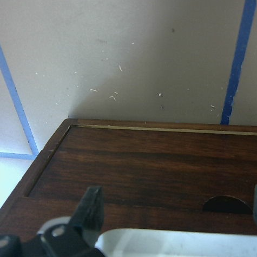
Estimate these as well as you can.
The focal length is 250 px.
Do you know how far the fingertips are from the handle near 172,241, in centimeters?

6.5

